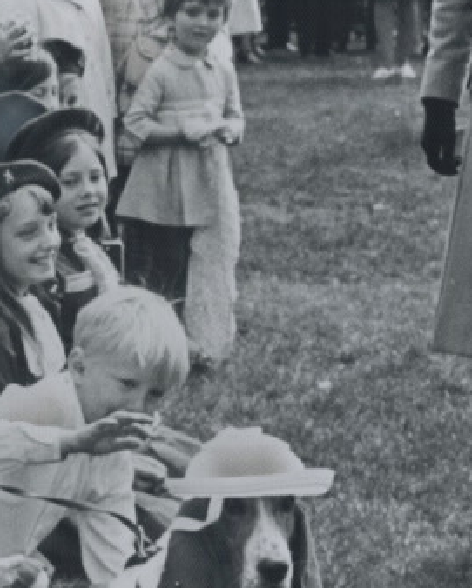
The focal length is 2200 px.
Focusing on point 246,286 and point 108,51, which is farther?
point 246,286

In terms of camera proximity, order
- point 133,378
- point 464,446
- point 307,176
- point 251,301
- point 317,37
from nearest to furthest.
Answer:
1. point 133,378
2. point 464,446
3. point 251,301
4. point 307,176
5. point 317,37

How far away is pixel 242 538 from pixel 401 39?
9724 millimetres

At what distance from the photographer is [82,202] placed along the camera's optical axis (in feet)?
15.4

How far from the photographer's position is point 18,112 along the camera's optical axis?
4.91 metres

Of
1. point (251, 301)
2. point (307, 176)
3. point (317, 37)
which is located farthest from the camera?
point (317, 37)

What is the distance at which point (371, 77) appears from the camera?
12773 millimetres

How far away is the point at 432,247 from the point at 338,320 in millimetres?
1277

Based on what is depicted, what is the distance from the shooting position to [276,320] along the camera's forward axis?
6941 mm

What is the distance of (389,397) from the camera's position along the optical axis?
6.11 m

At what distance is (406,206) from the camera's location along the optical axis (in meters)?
9.01

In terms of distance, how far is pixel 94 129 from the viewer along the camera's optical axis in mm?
4882

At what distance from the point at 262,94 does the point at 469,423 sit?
639 centimetres

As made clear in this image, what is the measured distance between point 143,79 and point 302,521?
250cm

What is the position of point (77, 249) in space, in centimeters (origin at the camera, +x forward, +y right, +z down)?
(468, -34, -9)

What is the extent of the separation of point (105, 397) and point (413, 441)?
1740 mm

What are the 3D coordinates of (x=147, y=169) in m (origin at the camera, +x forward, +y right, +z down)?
(6.05, -0.24, -0.34)

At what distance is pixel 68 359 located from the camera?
166 inches

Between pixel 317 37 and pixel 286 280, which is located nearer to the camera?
pixel 286 280

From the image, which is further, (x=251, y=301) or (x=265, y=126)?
(x=265, y=126)

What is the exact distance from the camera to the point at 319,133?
10.7 metres

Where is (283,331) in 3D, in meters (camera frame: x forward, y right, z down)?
(6.79, 0.15, 0.12)

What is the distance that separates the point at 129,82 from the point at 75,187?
138 cm
